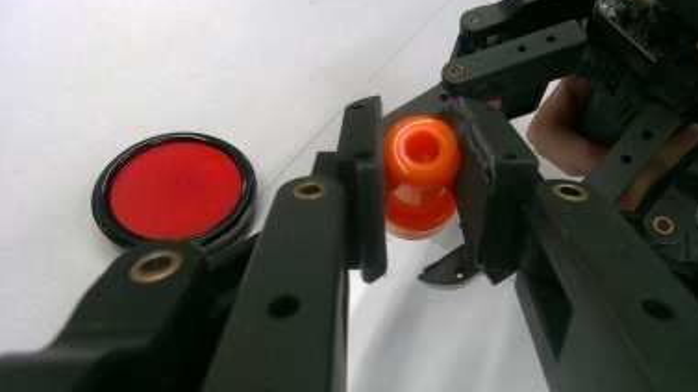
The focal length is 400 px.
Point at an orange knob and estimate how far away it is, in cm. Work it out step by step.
Pixel: (421, 147)
Edges: (423, 117), (423, 237)
Size in the image = 237 - 117 = 120 px
True size ~ 3.4 cm
Depth = focal length * true size / size in the image = 400 * 3.4 / 120 = 11.3 cm
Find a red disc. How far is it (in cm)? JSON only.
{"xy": [176, 185], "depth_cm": 18.7}
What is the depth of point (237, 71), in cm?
25.9
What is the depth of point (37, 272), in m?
0.161
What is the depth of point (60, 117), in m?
0.207
